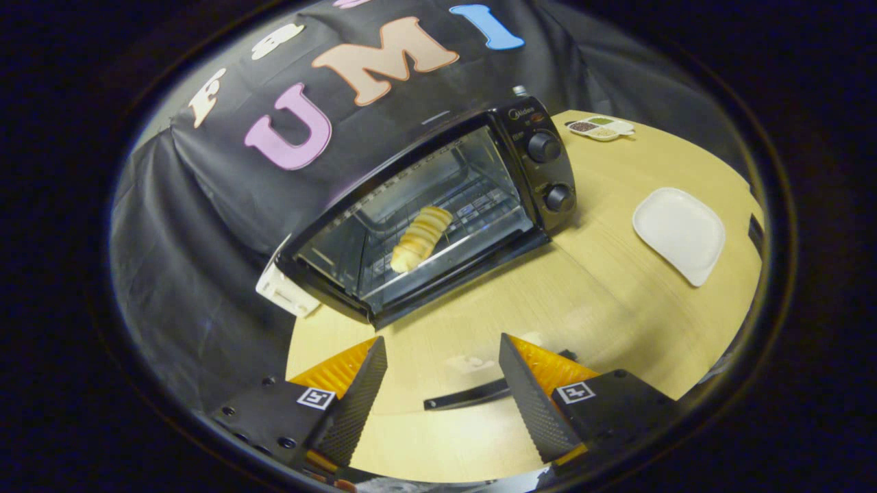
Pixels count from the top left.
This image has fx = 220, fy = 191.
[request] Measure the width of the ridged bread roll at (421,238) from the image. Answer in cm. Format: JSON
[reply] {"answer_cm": 4.1}
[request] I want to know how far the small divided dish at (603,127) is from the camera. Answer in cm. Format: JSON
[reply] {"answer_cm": 36.9}
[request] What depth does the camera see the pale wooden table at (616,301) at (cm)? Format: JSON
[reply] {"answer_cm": 18.3}
